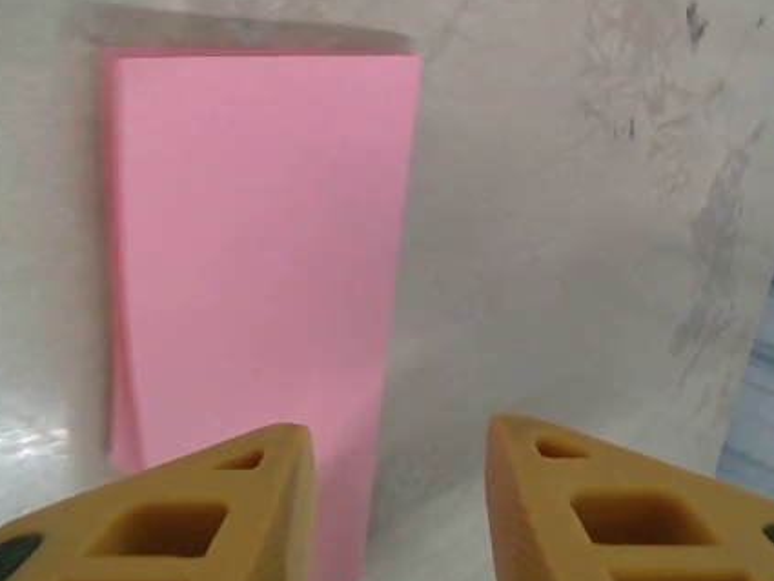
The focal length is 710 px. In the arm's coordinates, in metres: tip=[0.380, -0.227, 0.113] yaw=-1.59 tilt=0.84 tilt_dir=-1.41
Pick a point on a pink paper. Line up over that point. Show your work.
Pink paper: pixel (259, 166)
Going straight down, the gripper lands at: (71, 251)
Gap right in the image ≈ 0.047 m
Gap up in the image ≈ 0.010 m
Image right, in the arm's axes = (cos(yaw), sin(yaw)) = (cos(-1.59), sin(-1.59)) = (-0.019, -1.000)
Image up, in the arm's axes = (-sin(yaw), cos(yaw)) = (1.000, -0.019)
Move = gap right × image right + gap up × image up = 0.047 × (-0.019, -1.000) + 0.010 × (1.000, -0.019) = (0.009, -0.047) m
Target = tip + move = (0.380, -0.227) + (0.009, -0.047) = (0.389, -0.274) m
Length of the move = √(0.009² + (-0.047)²) = 0.048 m
Lined up before the move (within 0.02 m)? 0.048 ≥ 0.02, so no
